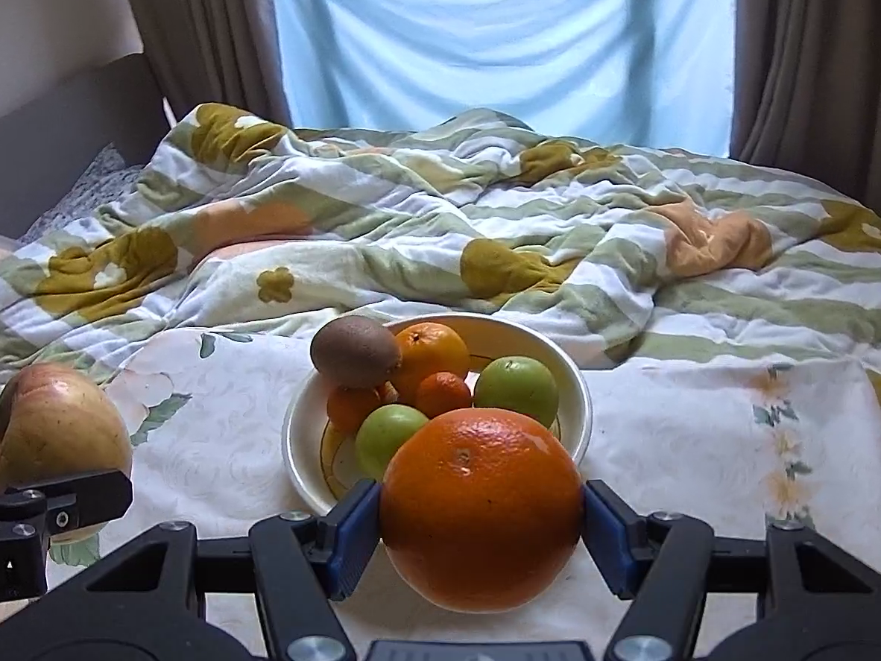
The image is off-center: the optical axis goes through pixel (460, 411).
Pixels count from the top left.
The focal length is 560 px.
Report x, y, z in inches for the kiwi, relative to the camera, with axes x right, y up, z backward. -2.9, 0.1, -13.1
